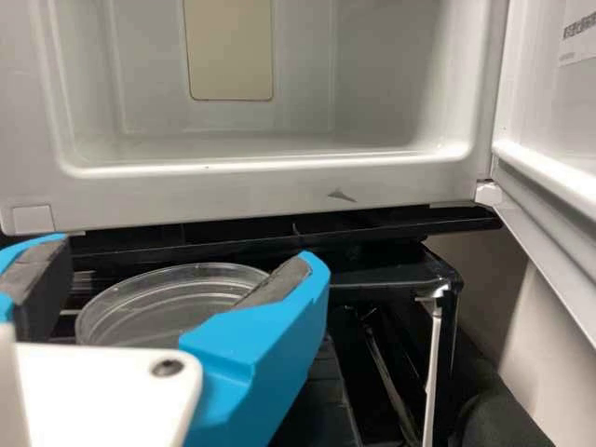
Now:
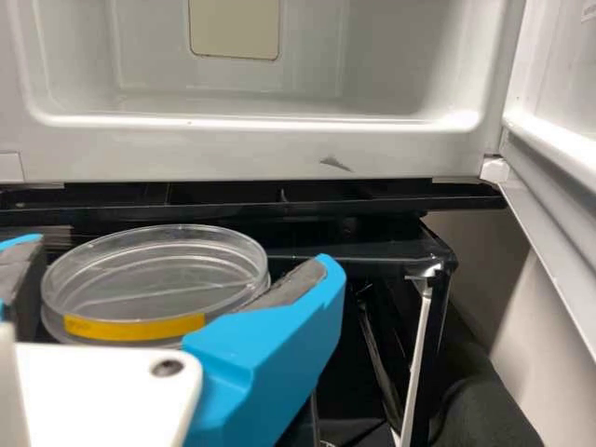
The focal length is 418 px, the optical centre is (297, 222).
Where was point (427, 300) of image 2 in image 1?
[438, 320]
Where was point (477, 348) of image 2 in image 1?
[486, 365]
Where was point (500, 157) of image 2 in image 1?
[492, 182]
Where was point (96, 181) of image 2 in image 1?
[120, 226]
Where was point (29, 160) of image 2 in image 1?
[58, 211]
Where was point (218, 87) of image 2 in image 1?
[217, 129]
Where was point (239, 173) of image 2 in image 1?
[252, 210]
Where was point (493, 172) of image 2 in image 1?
[486, 195]
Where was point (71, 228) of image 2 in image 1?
[96, 273]
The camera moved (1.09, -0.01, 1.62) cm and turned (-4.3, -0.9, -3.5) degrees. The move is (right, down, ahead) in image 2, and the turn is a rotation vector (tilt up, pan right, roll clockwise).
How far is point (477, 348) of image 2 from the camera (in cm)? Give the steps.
Match in image 1: (486, 365)
Lens distortion: small
Corrected for the turn = (486, 365) rotated by (4.3, 0.9, 3.5) degrees = (481, 343)
Parallax in y = 343 − 348 = -5 px, too small to triangulate
Depth by eye ≈ 33.8 cm
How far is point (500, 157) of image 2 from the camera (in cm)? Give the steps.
Match in image 1: (492, 182)
Lens distortion: small
Corrected for the turn = (492, 182) rotated by (4.3, 0.9, 3.5) degrees = (505, 162)
Parallax in x = 505 − 500 = 5 px, too small to triangulate
Depth by eye ≈ 26.7 cm
